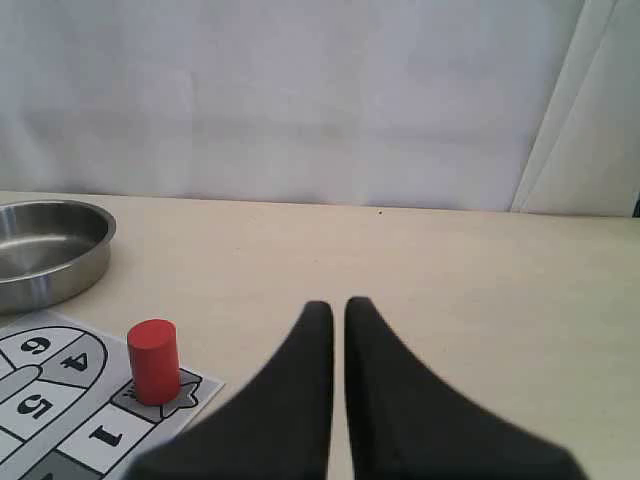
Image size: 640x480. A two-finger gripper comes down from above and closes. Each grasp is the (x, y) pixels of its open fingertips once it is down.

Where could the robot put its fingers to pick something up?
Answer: [[115, 374], [193, 358]]

